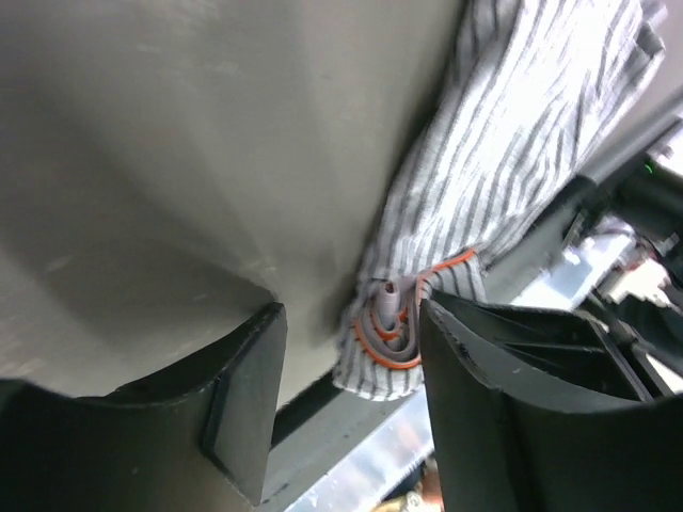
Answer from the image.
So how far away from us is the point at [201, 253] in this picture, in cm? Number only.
11.0

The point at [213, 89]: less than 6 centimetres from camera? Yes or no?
no

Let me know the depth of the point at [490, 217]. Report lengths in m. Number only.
0.170

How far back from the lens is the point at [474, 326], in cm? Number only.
18.3

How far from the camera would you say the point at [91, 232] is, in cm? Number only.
8.6

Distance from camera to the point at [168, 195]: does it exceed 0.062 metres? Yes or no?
yes

